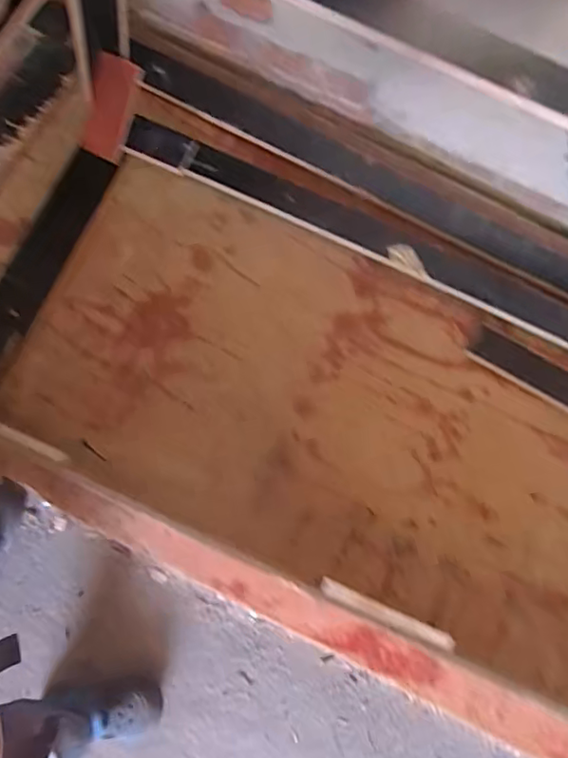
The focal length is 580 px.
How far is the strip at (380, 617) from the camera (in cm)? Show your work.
Edges: (320, 585), (455, 647)
Actual size ≈ 17.3 cm
Apparent size = √((455 − 320)² + (647 − 585)²) = 149 px
Distance from the camera = focal length × actual size / apparent size = 580 × 17.3 / 149 = 67.3 cm
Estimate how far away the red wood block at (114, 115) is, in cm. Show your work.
Edges: (120, 56), (101, 158)
Actual size ≈ 16.7 cm
Apparent size = √((120 − 101)² + (158 − 56)²) = 104 px
Distance from the camera = focal length × actual size / apparent size = 580 × 16.7 / 104 = 93.1 cm
